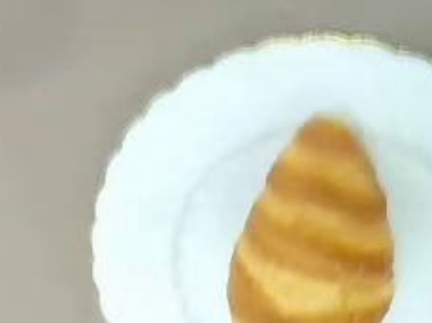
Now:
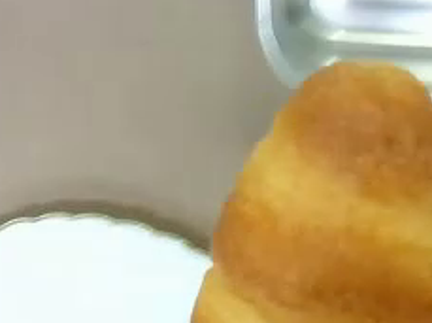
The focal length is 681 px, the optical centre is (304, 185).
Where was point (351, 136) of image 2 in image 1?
moved
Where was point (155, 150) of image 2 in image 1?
out of view
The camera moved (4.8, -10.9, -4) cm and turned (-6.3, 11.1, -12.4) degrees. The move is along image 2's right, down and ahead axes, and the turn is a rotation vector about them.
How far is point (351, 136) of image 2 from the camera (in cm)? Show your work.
Match in image 1: it moved, so can't triangulate
Depth ≈ 9.4 cm
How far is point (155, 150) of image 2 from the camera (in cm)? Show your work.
Match in image 1: out of view, so can't triangulate
Depth ≈ 29.8 cm
